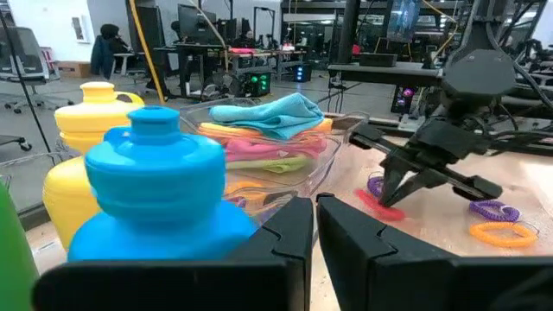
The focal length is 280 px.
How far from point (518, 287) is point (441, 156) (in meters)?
0.333

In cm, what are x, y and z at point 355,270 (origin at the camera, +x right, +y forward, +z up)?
(1.8, 6.4, -2.6)

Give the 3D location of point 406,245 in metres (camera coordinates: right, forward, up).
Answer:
(0.028, 0.062, -0.019)

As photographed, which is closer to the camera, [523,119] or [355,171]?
[355,171]

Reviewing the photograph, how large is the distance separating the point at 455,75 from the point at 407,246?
0.337 metres

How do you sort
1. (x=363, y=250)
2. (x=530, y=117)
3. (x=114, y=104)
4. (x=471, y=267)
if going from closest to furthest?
1. (x=471, y=267)
2. (x=363, y=250)
3. (x=114, y=104)
4. (x=530, y=117)

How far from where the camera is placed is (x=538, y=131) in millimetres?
552

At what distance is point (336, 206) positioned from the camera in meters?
0.088

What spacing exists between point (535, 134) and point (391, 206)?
16.67 inches

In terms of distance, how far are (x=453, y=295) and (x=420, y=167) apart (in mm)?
328

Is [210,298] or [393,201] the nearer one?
[210,298]

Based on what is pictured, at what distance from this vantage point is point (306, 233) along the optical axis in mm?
69

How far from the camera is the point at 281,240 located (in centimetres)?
6.6

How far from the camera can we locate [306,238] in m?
0.068

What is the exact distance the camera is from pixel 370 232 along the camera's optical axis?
69 mm

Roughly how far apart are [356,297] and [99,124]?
19.7 centimetres

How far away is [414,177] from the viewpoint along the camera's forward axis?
0.330 metres

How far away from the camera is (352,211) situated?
0.083 metres

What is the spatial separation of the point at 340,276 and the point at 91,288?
0.060 metres

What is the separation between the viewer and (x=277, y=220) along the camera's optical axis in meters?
0.078

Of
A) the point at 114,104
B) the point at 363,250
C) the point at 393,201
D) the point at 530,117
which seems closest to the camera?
the point at 363,250

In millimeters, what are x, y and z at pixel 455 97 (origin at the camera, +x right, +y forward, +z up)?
(202, 316, 70)

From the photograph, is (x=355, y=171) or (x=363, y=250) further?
(x=355, y=171)
